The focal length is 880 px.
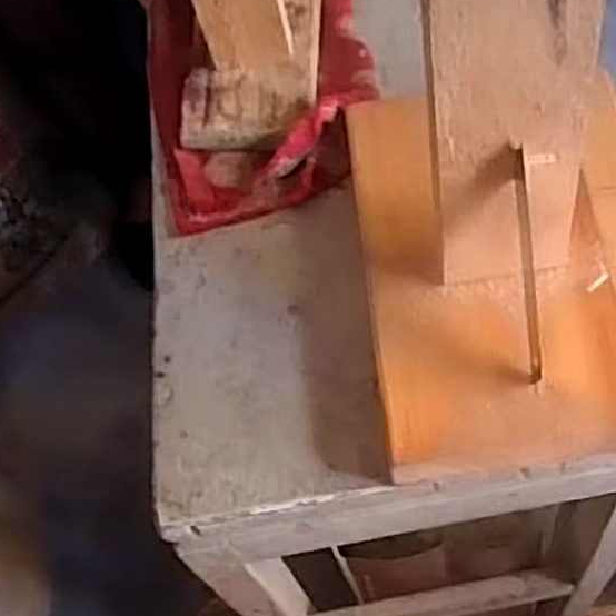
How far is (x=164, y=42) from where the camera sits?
583 mm

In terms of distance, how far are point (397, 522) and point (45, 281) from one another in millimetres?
677

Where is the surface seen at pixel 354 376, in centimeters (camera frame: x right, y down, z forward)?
(2.3, 3.4, 42.6)

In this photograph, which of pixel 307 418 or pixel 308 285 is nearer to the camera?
pixel 307 418

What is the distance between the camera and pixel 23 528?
793 millimetres

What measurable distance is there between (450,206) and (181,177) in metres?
0.194

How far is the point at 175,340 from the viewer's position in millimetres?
461

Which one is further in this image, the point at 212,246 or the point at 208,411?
the point at 212,246

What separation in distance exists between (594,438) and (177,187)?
271 mm

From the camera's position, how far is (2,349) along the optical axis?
39.90 inches

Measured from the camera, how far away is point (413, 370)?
1.292 ft

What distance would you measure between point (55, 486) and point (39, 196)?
0.979 ft

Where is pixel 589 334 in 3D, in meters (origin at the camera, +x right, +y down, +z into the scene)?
(0.127, 0.012, 0.390)

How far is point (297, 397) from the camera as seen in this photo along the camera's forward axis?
1.398ft

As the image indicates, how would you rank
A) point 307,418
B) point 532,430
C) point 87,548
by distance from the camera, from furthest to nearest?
point 87,548 → point 307,418 → point 532,430

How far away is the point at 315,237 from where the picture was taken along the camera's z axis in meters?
0.478

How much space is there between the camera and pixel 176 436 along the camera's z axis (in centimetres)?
42.6

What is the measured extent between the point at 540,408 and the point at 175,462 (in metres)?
0.172

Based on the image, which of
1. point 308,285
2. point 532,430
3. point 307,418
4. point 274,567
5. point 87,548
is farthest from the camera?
point 87,548

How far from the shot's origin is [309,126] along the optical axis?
0.493 metres

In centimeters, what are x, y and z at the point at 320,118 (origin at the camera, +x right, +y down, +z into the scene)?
(0.9, -9.9, 49.4)

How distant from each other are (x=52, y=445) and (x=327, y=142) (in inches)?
20.79
